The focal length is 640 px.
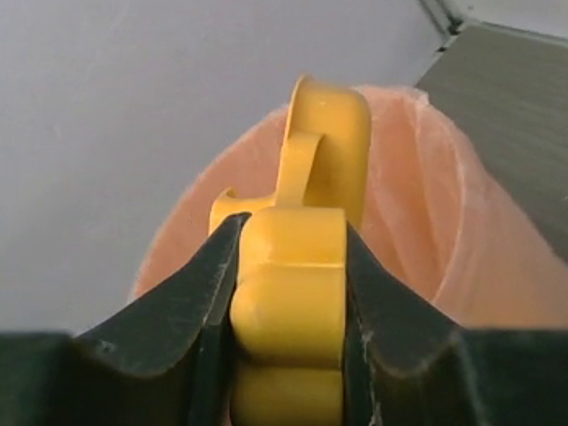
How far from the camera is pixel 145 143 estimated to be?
2.331 ft

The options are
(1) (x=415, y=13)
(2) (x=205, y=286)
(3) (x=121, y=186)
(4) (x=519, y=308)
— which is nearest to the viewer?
(2) (x=205, y=286)

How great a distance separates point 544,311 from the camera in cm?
32.2

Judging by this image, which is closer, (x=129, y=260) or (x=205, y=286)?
(x=205, y=286)

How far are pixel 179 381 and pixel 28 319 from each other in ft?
2.372

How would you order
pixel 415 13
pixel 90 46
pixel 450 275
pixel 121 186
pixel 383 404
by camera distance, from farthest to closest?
1. pixel 415 13
2. pixel 121 186
3. pixel 90 46
4. pixel 450 275
5. pixel 383 404

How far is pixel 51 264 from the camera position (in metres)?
0.718

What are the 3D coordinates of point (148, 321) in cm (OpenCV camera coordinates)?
(-1.8, 1.4, 8.7)

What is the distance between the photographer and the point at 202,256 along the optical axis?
11.6 centimetres

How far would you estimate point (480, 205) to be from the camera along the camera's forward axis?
0.998 feet

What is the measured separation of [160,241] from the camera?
17.41 inches

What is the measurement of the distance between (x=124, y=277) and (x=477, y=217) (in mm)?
550

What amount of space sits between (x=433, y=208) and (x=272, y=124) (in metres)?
0.127

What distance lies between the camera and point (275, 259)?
0.391 feet

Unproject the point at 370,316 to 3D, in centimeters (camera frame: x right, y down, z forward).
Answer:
(1.2, 1.4, 8.8)

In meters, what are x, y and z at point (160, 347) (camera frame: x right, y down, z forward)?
(-0.014, 0.015, 0.076)

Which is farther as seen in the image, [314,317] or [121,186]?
[121,186]

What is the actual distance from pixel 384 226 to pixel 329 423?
34.5 centimetres

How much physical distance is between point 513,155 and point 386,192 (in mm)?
247

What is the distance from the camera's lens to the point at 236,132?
758 millimetres

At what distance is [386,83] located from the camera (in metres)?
0.830

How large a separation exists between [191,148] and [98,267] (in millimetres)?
173
